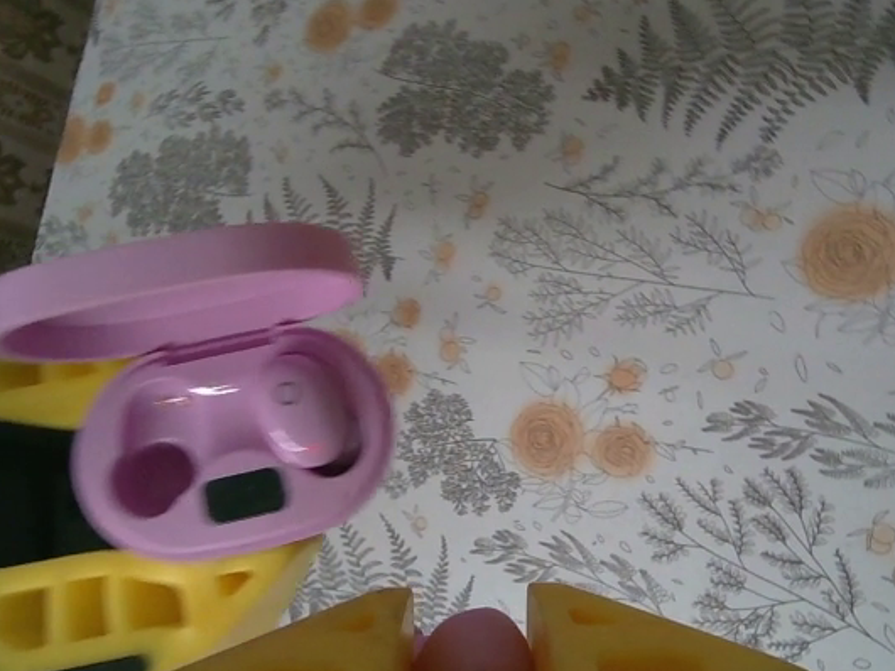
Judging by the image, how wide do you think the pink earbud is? About 0.5 in across.
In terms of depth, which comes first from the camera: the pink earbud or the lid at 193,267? The lid sits closer.
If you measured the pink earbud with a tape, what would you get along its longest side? Somewhere around 0.8 in.
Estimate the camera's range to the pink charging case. The pink charging case sits about 5.0 in away.
